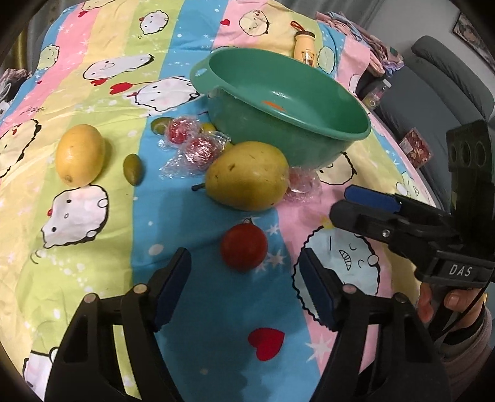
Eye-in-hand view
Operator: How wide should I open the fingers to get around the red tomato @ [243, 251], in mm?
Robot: 33 mm wide.
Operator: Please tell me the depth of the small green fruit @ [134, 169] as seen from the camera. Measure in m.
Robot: The depth is 0.139 m.
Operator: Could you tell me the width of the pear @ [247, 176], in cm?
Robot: Roughly 6.0 cm.
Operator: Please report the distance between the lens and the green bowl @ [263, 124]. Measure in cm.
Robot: The depth is 14.3 cm.
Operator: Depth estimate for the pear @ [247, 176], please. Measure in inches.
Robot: Estimated at 5.0 in.
